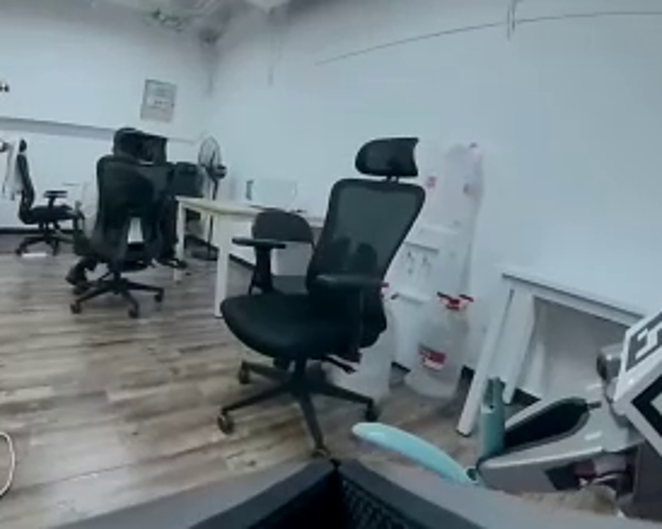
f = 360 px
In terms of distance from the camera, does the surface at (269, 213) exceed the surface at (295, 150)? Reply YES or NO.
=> NO
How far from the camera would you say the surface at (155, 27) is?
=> 416 centimetres
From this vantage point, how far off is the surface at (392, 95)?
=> 249 centimetres
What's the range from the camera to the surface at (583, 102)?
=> 159 centimetres
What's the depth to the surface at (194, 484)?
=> 98 centimetres
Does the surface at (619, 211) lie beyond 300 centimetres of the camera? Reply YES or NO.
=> NO
